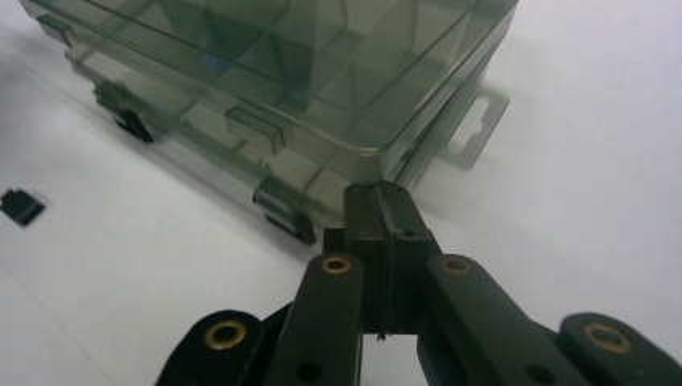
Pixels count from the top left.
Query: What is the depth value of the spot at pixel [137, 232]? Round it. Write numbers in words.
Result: Eighteen centimetres.
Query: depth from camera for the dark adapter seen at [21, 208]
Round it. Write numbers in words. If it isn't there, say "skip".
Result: Nineteen centimetres.
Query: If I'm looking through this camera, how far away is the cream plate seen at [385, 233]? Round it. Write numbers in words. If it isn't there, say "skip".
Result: skip
